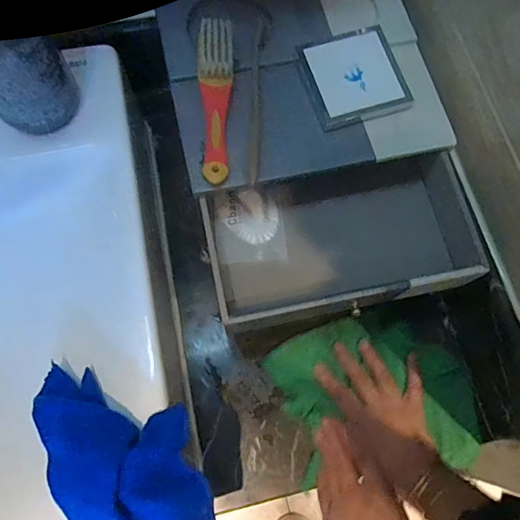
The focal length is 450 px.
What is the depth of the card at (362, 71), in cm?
42.5
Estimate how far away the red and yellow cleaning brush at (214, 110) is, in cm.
40.6
